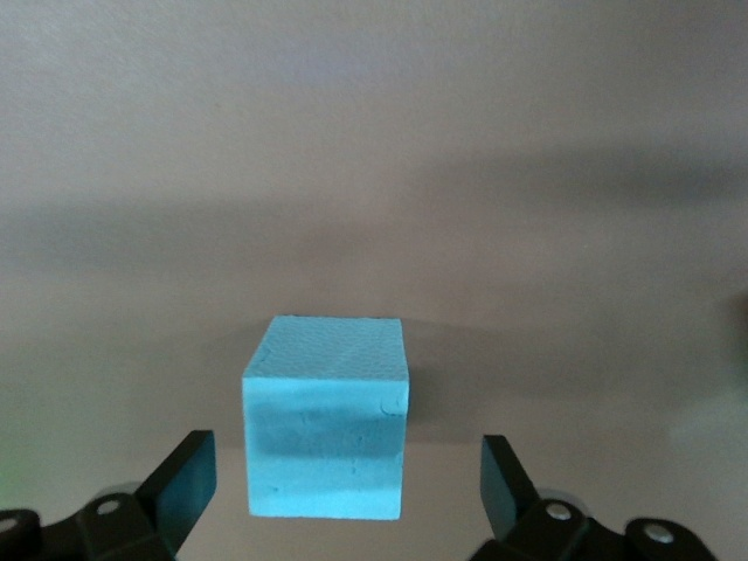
(1) how far is the light blue block located at (327, 415) away from the gripper tips
(in centimetres)
Solution: roughly 1.9 cm
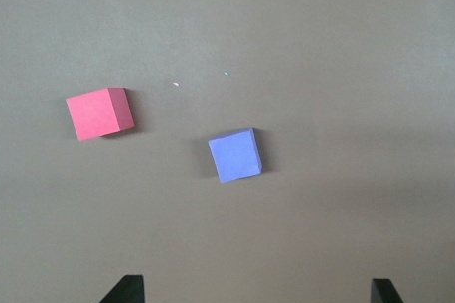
(2) how far is the red block located at (100, 114) away from the gripper tips
(in centimetres)
Solution: roughly 44.4 cm
